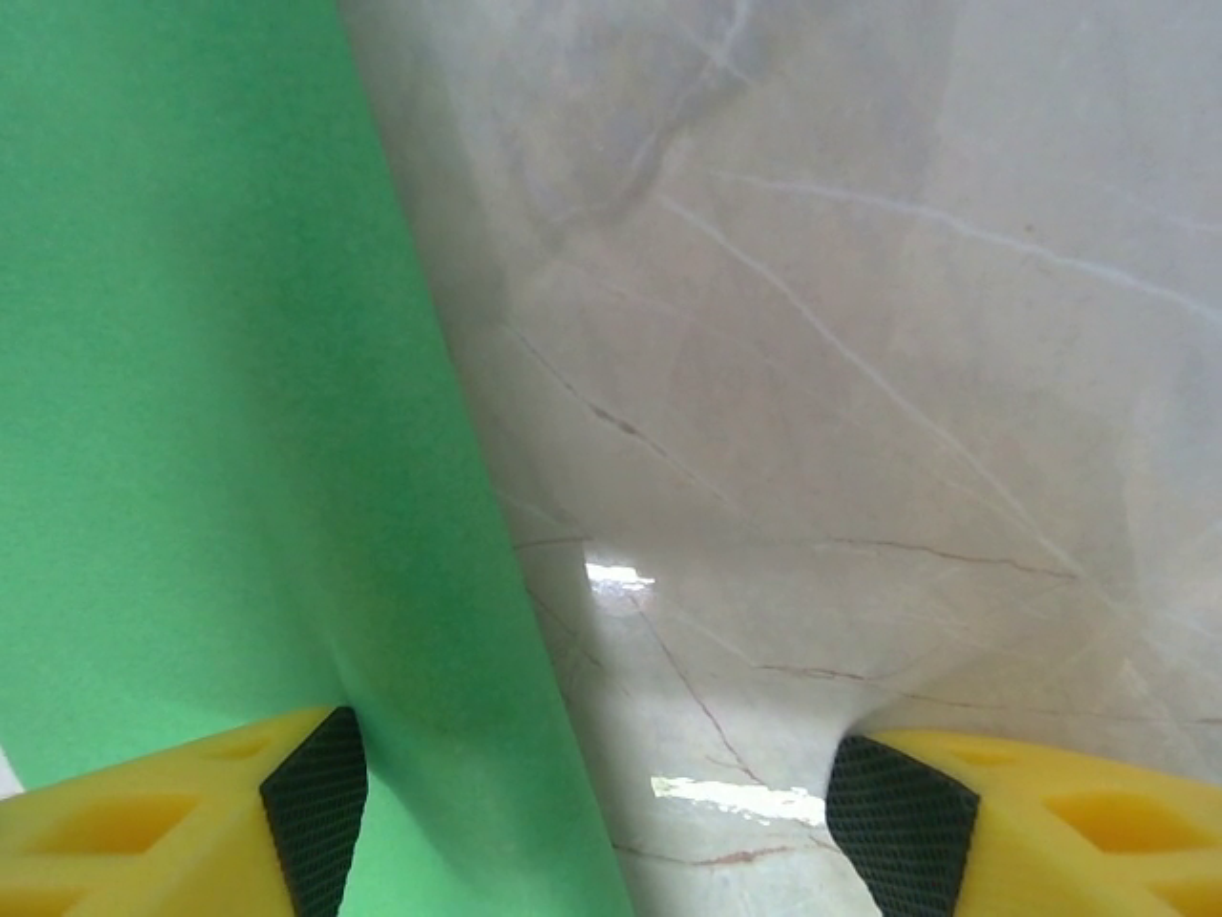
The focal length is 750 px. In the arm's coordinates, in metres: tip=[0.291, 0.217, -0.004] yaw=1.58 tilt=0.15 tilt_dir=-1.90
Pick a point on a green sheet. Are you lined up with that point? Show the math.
Green sheet: at (252, 530)
Spot straight below the gripper: (614, 744)
Offset right in the image: about -0.037 m
Offset up in the image: about 0.031 m
Image right, in the arm's axes = (cos(yaw), sin(yaw)) = (cos(1.58), sin(1.58)) = (-0.009, 1.000)
Image up, in the arm's axes = (-sin(yaw), cos(yaw)) = (-1.000, -0.009)
Move = offset right * image right + offset up * image up = -0.037 * (-0.009, 1.000) + 0.031 * (-1.000, -0.009) = (-0.031, -0.037) m
Target = tip + move = (0.291, 0.217) + (-0.031, -0.037) = (0.260, 0.180) m
Length of the move = sqrt((-0.031)^2 + (-0.037)^2) = 0.048 m
Lined up (within 0.02 m)? 0.048 >= 0.02, so no
